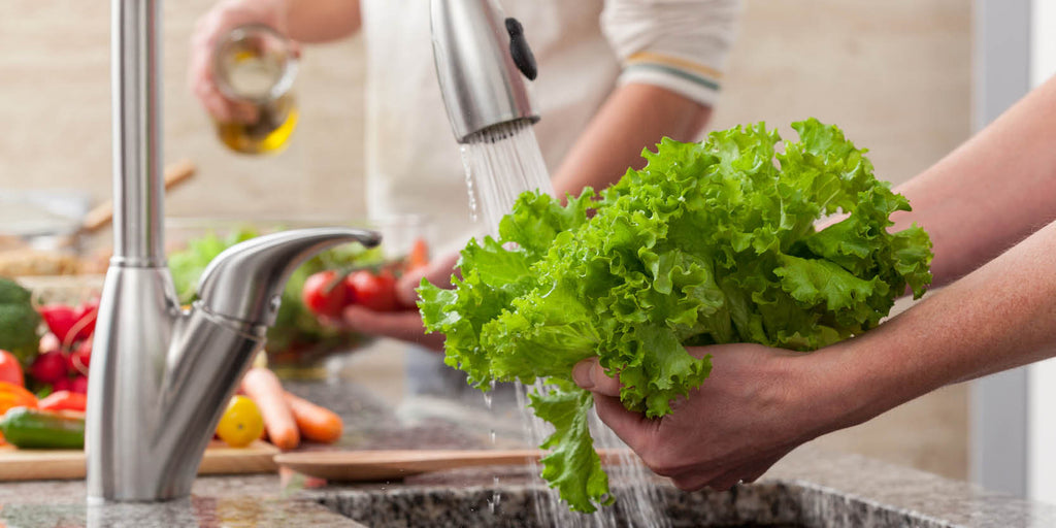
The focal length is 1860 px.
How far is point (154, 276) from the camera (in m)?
1.238
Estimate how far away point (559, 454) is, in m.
1.127
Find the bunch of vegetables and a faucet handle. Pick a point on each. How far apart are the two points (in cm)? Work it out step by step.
Bunch of vegetables: at (677, 275), depth ≈ 101.6 cm
Faucet handle: at (267, 269), depth ≈ 123.5 cm
Offset in the image plane ≈ 25.5 cm
Depth offset = 123.5 - 101.6 = 21.9 cm
Total distance = sqrt(offset in the image plane^2 + depth offset^2) = sqrt(25.5^2 + 21.9^2) = 33.6 cm
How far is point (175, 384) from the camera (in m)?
1.238
